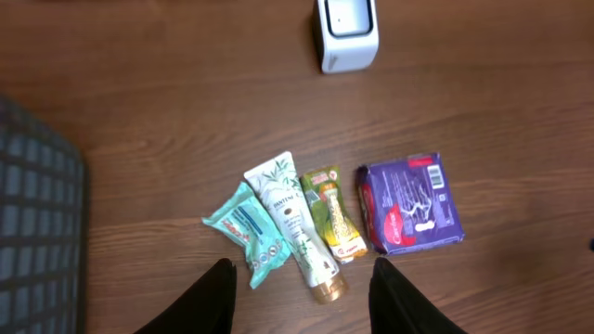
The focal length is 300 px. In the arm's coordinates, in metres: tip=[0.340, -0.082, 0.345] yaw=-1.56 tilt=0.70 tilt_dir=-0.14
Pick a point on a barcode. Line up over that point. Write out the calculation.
Barcode: at (433, 171)
Spot straight below the gripper: (267, 247)
Offset right in the picture ≈ 0.234 m
Offset up in the picture ≈ 0.107 m
Picture right, in the arm's axes = (cos(yaw), sin(yaw)) = (cos(-1.56), sin(-1.56)) = (0.011, -1.000)
Picture up, in the arm's axes = (-sin(yaw), cos(yaw)) = (1.000, 0.011)
Move = offset right × picture right + offset up × picture up = 0.234 × (0.011, -1.000) + 0.107 × (1.000, 0.011) = (0.110, -0.233) m
New position = tip + move = (0.340, -0.082) + (0.110, -0.233) = (0.450, -0.315) m
Length of the move = √(0.110² + (-0.233)²) = 0.258 m
Lined up before moving (within 0.02 m)? 0.258 ≥ 0.02, so no
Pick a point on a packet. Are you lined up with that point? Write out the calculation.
Packet: at (242, 219)
Spot straight below the gripper: (267, 247)
Offset right in the picture ≈ -0.035 m
Offset up in the picture ≈ 0.037 m
Picture right, in the arm's axes = (cos(yaw), sin(yaw)) = (cos(-1.56), sin(-1.56)) = (0.011, -1.000)
Picture up, in the arm's axes = (-sin(yaw), cos(yaw)) = (1.000, 0.011)
Move = offset right × picture right + offset up × picture up = -0.035 × (0.011, -1.000) + 0.037 × (1.000, 0.011) = (0.037, 0.035) m
New position = tip + move = (0.340, -0.082) + (0.037, 0.035) = (0.377, -0.047) m
Length of the move = √(0.037² + 0.035²) = 0.051 m
Lined up (within 0.02 m)? 0.051 ≥ 0.02, so no
